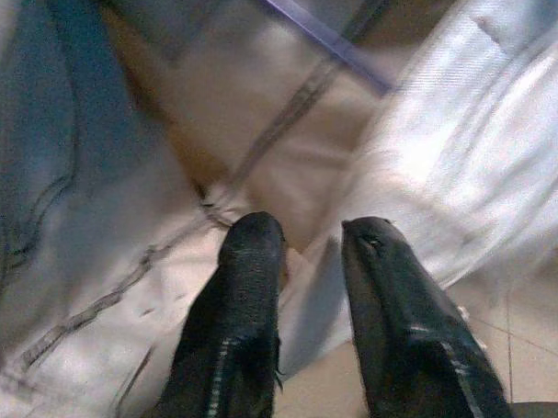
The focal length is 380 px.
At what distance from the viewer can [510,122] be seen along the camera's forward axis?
13.5 cm

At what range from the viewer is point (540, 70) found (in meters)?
0.132

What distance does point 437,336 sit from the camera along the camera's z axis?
61 millimetres

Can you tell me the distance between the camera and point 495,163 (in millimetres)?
137

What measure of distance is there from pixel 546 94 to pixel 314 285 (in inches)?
4.32

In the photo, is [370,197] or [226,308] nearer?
[226,308]

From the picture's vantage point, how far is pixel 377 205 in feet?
0.375

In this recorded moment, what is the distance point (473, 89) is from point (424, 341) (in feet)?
0.326

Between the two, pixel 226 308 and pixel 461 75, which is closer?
pixel 226 308

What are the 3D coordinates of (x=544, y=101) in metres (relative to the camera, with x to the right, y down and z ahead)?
(0.098, -0.040, 0.137)

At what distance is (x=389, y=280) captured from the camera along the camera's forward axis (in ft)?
0.232

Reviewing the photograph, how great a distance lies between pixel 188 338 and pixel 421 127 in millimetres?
101

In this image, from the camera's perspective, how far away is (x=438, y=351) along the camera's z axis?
0.197 ft

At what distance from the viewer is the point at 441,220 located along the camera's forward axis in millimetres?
127

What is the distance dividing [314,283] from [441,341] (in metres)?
0.065

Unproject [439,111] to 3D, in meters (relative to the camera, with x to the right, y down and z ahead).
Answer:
(0.054, -0.033, 0.125)

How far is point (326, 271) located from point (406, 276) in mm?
52

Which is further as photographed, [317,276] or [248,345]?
[317,276]

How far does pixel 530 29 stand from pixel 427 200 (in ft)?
0.219

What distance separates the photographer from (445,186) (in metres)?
0.129

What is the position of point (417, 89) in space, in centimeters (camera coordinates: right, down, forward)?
(4.6, -3.9, 12.3)
